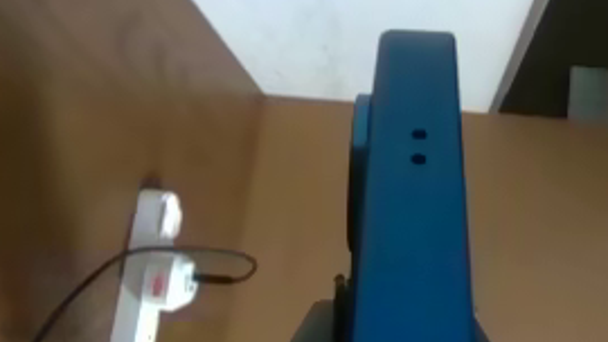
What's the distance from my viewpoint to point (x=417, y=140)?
Approximately 9.3 cm.
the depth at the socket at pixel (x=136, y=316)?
Approximately 70.6 cm.
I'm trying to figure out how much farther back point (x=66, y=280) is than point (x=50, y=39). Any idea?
Approximately 8.1 cm.
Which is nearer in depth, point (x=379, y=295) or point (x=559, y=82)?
Point (x=379, y=295).
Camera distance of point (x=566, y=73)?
Approximately 106.4 cm.
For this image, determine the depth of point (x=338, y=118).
Approximately 117.0 cm.
